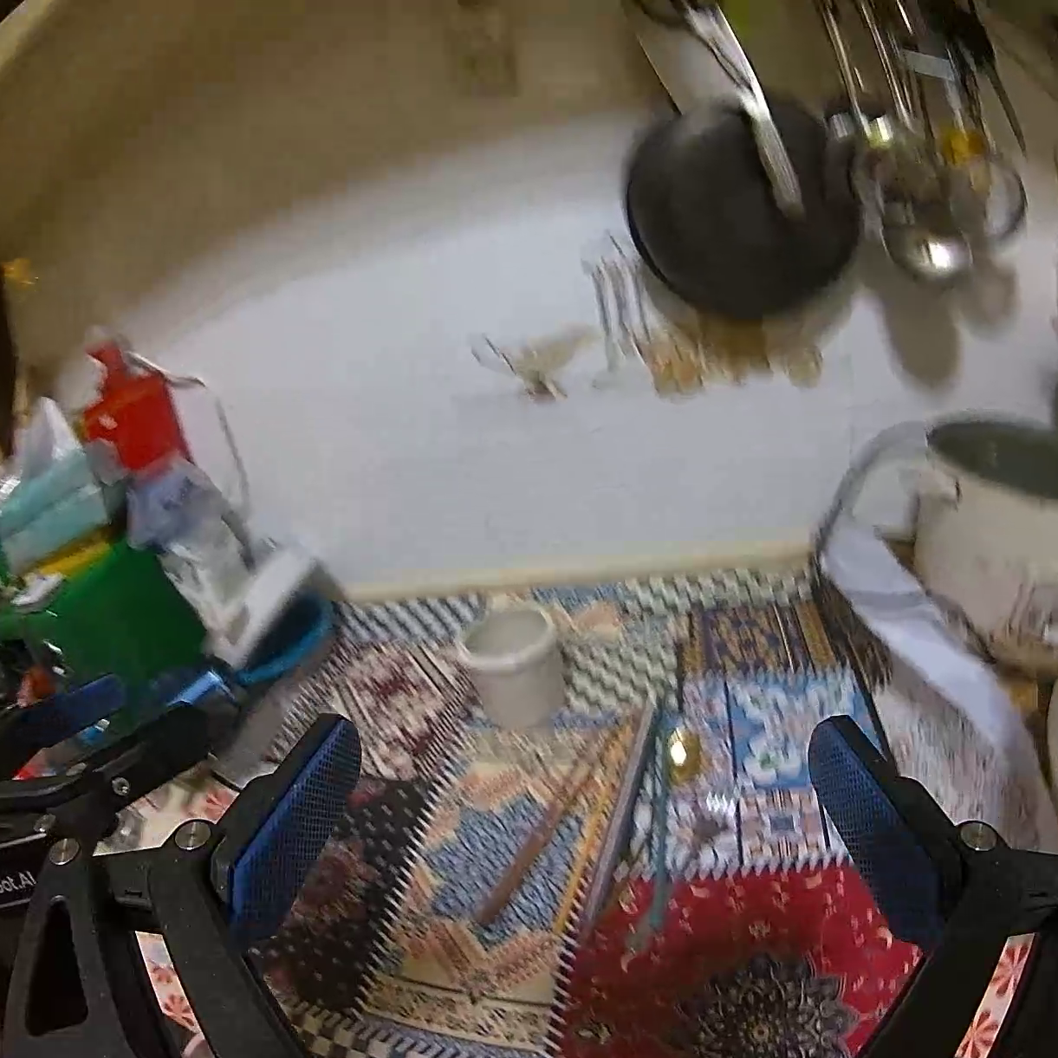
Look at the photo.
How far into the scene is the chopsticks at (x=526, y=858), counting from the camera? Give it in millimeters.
367
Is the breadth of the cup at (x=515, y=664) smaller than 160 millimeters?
Yep.
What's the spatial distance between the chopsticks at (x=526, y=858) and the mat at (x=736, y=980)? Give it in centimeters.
18.3
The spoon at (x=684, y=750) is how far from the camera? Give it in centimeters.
43.0
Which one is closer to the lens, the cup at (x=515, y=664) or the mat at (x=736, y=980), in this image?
mat
